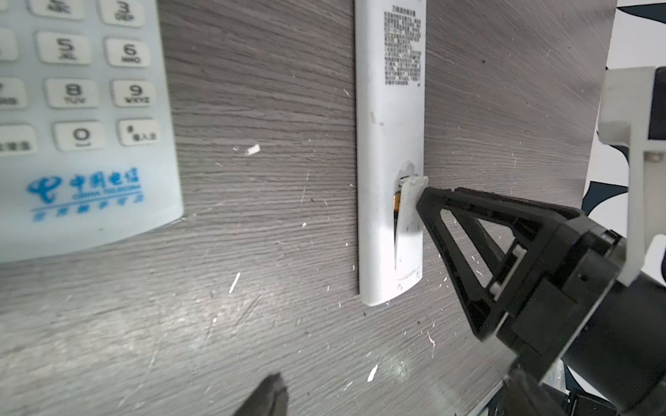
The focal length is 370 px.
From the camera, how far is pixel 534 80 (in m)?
0.376

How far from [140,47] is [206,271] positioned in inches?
3.44

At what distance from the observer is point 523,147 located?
391 millimetres

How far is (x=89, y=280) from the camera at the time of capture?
5.67 inches

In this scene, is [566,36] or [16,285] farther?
[566,36]

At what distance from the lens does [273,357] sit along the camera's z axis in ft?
0.673

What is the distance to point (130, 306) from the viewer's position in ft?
0.506

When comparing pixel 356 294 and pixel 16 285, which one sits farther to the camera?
pixel 356 294

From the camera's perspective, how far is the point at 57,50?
0.348 ft

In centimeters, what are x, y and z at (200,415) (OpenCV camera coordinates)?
(-5.7, 8.7, 18.4)

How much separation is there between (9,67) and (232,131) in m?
0.072

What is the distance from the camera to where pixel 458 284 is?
19.0 cm

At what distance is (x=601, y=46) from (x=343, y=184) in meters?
0.620

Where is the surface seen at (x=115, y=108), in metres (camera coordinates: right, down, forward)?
(-0.061, -0.027, 0.118)

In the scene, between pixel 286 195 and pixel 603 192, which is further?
pixel 603 192

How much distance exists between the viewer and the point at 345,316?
0.238 metres

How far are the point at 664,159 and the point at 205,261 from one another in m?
0.204
